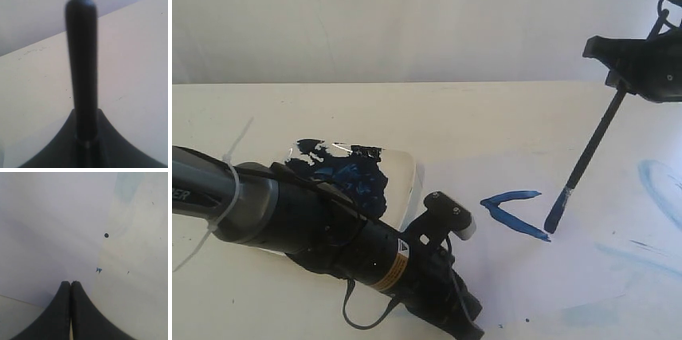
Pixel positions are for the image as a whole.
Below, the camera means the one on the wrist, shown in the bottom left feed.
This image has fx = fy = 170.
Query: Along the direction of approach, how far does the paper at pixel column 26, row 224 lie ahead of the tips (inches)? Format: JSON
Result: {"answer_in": 1.0}
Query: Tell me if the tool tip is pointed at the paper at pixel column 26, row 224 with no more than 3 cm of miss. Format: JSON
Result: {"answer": false}
